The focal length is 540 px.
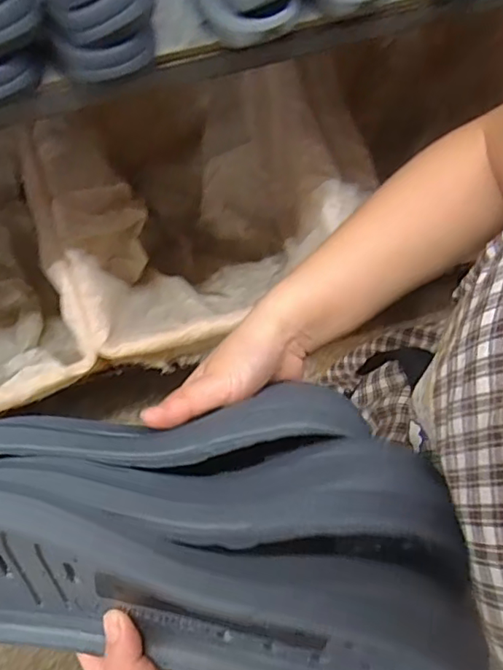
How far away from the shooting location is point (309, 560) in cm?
24.1

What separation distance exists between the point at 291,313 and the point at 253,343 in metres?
0.04

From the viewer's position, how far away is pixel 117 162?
1.20 metres

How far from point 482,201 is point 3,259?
1.10 m

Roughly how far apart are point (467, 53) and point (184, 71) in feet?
2.84

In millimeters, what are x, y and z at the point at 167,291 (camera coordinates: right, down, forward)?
(-172, -84, 1094)

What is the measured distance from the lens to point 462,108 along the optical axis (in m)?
1.34

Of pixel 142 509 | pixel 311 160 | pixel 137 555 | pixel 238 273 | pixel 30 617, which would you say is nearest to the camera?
pixel 137 555

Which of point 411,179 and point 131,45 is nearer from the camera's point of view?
point 411,179

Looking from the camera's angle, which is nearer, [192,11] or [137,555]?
[137,555]

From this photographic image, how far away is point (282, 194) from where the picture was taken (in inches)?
45.13

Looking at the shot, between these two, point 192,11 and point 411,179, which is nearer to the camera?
point 411,179

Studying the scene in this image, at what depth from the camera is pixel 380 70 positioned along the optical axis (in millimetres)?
1187

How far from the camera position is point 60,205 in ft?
2.88

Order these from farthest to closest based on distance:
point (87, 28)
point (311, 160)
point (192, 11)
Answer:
1. point (311, 160)
2. point (192, 11)
3. point (87, 28)

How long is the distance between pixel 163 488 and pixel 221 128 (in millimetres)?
930

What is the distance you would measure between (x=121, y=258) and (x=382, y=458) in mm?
878

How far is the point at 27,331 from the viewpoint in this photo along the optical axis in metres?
1.15

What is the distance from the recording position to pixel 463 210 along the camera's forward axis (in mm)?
358

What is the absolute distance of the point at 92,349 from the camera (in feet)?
2.96

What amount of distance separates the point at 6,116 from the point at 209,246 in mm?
758

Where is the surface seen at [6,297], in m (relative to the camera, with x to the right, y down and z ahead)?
(-0.524, -0.076, 1.148)

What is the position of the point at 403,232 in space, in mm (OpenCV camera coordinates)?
(98, -66, 360)
